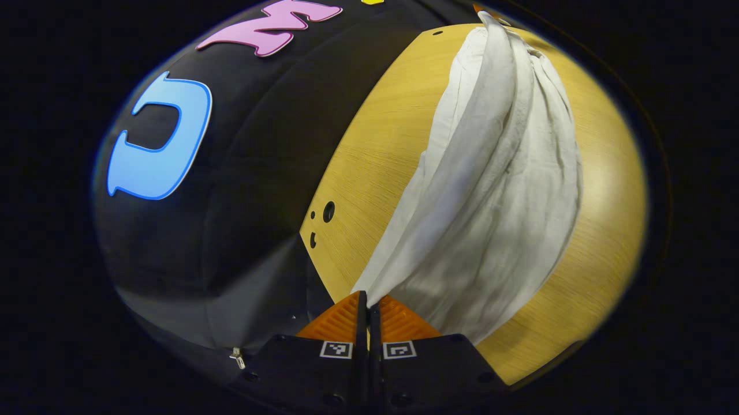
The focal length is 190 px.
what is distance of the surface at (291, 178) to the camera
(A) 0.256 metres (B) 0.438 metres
(B) 0.438 metres
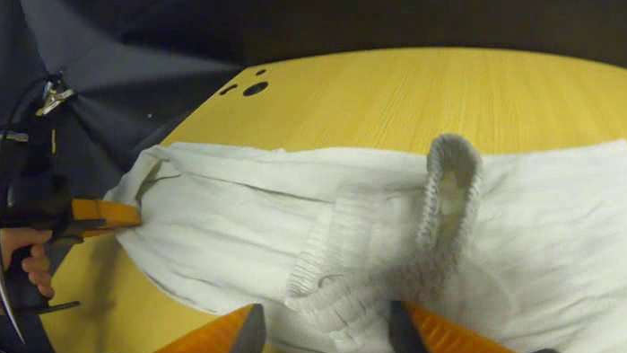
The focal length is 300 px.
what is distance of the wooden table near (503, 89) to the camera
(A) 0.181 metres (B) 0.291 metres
(B) 0.291 metres
